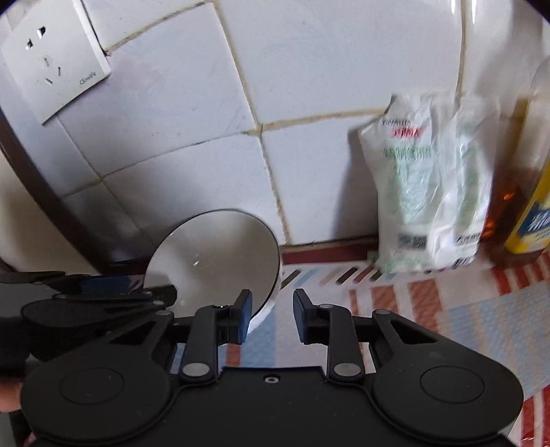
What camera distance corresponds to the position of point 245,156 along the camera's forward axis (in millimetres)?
182

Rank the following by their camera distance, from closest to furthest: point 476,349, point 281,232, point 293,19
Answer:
point 293,19 < point 476,349 < point 281,232

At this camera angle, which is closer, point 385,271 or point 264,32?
point 264,32

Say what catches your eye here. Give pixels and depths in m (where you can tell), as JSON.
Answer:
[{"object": "white plastic bag", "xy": [430, 193], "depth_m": 0.156}, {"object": "bowl", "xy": [220, 254], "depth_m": 0.224}, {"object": "oil bottle", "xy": [529, 220]}, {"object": "wall socket", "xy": [52, 62]}]

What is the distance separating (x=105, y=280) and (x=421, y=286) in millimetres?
272

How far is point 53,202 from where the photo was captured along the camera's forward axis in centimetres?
20.8

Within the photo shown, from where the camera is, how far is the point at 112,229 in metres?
0.250

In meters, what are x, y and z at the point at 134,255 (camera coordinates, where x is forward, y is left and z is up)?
(0.290, 0.172, -0.022)

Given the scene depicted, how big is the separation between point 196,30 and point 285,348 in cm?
23.5

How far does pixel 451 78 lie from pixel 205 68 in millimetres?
162

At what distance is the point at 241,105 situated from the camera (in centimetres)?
14.8

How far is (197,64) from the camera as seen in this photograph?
123mm

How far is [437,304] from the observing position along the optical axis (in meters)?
0.185

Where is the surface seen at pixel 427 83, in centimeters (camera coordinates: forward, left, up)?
(12.3, -10.4, 10.3)

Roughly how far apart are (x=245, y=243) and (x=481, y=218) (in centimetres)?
20.4

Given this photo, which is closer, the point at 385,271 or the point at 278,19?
the point at 278,19

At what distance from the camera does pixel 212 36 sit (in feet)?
0.358

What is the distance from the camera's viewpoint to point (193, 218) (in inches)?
8.87
